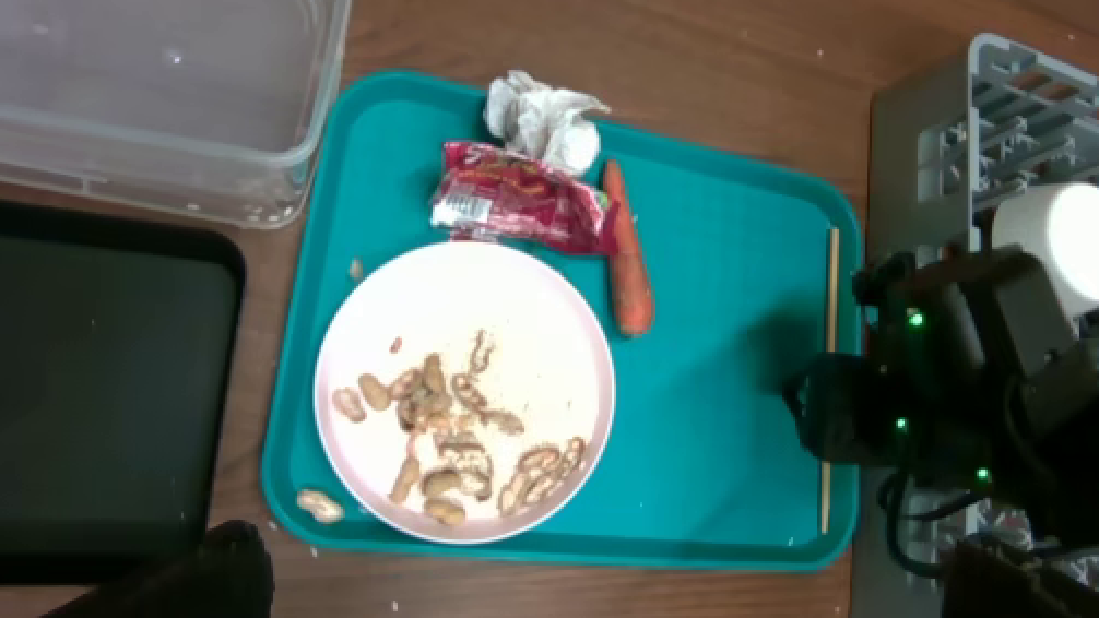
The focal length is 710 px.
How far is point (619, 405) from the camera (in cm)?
49.6
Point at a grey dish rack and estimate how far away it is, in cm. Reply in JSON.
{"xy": [1003, 123], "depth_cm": 63.7}
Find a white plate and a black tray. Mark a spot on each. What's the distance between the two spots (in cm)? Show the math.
White plate: at (455, 289), depth ≈ 45.7 cm
Black tray: at (71, 304), depth ≈ 39.2 cm
Offset in the image plane ≈ 20.2 cm
Depth offset = 45.7 - 39.2 = 6.5 cm
Straight-line distance = √(offset in the image plane² + depth offset²) = √(20.2² + 6.5²) = 21.2 cm
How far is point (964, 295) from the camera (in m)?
0.333
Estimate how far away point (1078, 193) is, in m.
0.561
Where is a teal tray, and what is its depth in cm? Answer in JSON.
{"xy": [698, 496], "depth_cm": 50.6}
